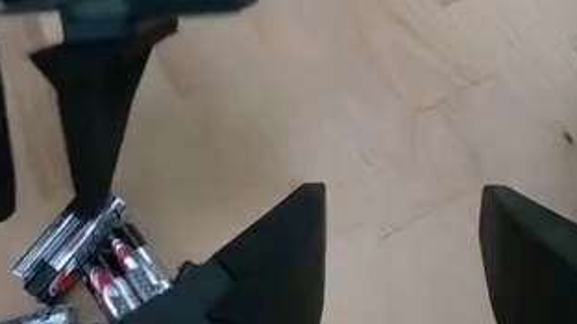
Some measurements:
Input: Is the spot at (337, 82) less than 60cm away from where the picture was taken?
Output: Yes.
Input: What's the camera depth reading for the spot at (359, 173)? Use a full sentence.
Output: The spot at (359, 173) has a depth from the camera of 27.9cm.
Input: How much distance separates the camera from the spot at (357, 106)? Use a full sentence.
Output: The distance between the lens and the spot at (357, 106) is 29.1cm.
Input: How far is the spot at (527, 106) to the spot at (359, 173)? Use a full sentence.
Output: The spot at (359, 173) lies at a distance from the spot at (527, 106) of about 9.1cm.
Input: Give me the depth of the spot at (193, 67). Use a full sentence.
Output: Along the camera's viewing axis, the spot at (193, 67) is 30.4cm out.
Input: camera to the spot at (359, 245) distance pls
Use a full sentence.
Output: Looking through the camera, the spot at (359, 245) is about 26.7cm away.
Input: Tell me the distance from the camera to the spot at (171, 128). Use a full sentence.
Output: The camera sees the spot at (171, 128) at a depth of 29.3cm.
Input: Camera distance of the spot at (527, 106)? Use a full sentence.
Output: The spot at (527, 106) lies at roughly 28.6cm from the camera.
